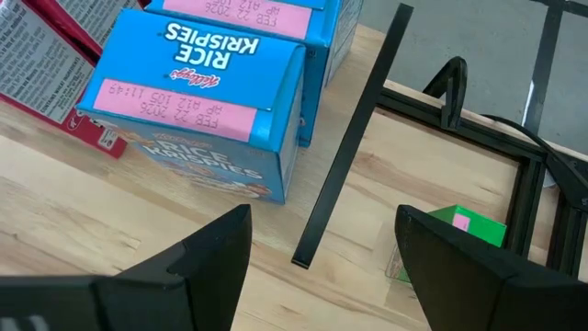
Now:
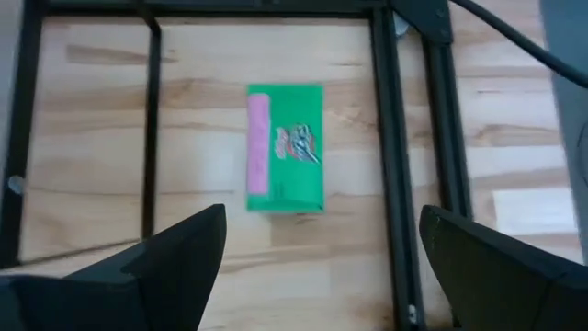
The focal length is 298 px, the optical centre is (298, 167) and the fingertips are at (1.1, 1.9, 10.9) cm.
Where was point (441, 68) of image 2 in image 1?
[572, 229]
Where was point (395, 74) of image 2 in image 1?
[531, 215]
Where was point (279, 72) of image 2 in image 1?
[435, 175]
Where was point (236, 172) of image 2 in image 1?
[379, 237]
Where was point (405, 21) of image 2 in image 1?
[553, 180]
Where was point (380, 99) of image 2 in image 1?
[511, 230]
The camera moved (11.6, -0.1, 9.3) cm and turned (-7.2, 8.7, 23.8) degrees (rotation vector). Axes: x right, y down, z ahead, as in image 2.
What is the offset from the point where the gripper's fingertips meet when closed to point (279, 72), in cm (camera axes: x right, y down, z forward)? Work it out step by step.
Match in image 1: (435, 175)
Lens distortion: small
With the camera's turn undone = (435, 175) rotated by (7.2, -8.7, -23.8) degrees = (371, 94)
Parallax in x = 371 - 279 = 92 px
Pixels from centre = 371 - 298 = 73 px
Depth = (focal length * move right - pixels from centre * move ahead) / parallax = (298 * 11.6 - 73 * 9.3) / 92 = (3456.8 - 678.9) / 92 = 2777.9 / 92 = 30.2 cm
Right of the camera = (x - centre x) * depth / focal length = (279 - 298) * 30.2 / 298 = -1.9 cm
Down from the camera = (y - centre y) * depth / focal length = (72 - 167) * 30.2 / 298 = -9.6 cm
Offset = (right, down, depth) - fingertips = (-1.9, -9.6, 30.2) - (1.1, 1.9, 10.9) = (-3.0, -11.5, 19.3) cm
If I closed now, would that point be between the fingertips? no
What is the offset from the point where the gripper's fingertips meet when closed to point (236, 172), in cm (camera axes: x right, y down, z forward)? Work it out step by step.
Match in image 1: (379, 237)
Lens distortion: small
With the camera's turn undone = (379, 237) rotated by (7.2, -8.7, -23.8) degrees = (345, 170)
Parallax in x = 345 - 236 = 109 px
Pixels from centre = 345 - 298 = 47 px
Depth = (focal length * move right - pixels from centre * move ahead) / parallax = (298 * 11.6 - 47 * 9.3) / 109 = (3456.8 - 437.1) / 109 = 3019.7 / 109 = 27.7 cm
Right of the camera = (x - centre x) * depth / focal length = (236 - 298) * 27.7 / 298 = -5.8 cm
Down from the camera = (y - centre y) * depth / focal length = (172 - 167) * 27.7 / 298 = 0.5 cm
Offset = (right, down, depth) - fingertips = (-5.8, 0.5, 27.7) - (1.1, 1.9, 10.9) = (-6.9, -1.4, 16.8) cm
If I closed now, would that point be between the fingertips? no
